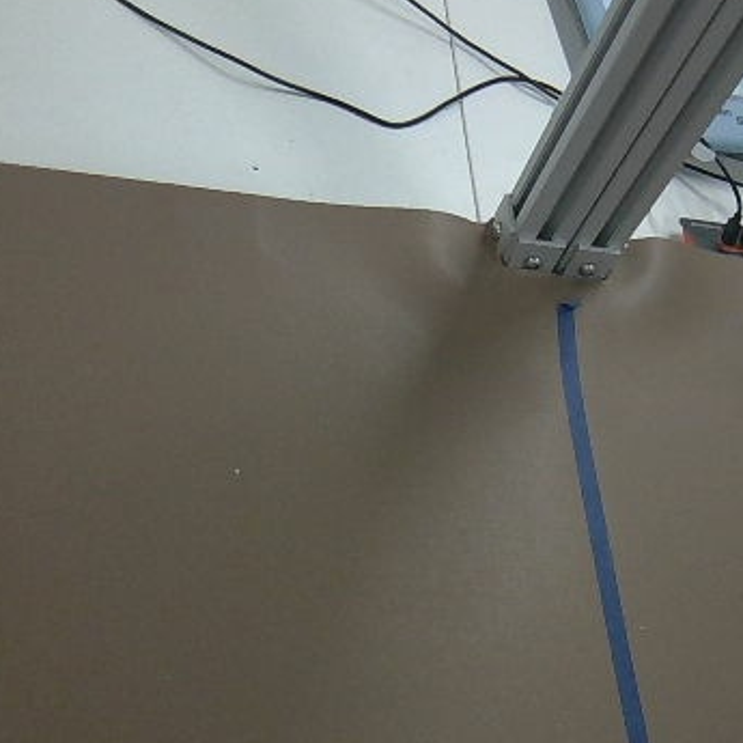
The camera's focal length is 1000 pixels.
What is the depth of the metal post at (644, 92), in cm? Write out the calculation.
True span ≈ 6.7 cm
Opposite edges: (586, 51), (703, 133)
Span in pixels = √((703 - 586)² + (133 - 51)²) = 143 px
Depth = focal length × true span / span in pixels = 1000 × 6.7 / 143 = 46.9 cm
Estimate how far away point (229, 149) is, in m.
0.647
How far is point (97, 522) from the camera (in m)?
0.406
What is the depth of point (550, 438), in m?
0.500
